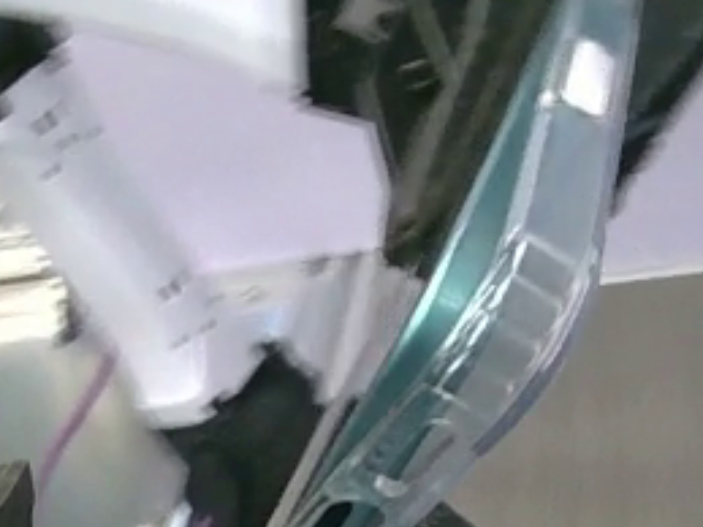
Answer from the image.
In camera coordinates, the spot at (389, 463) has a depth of 10.8 centimeters.
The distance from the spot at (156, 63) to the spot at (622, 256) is 37.9 centimeters.
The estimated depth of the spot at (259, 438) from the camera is 56.2 centimeters.
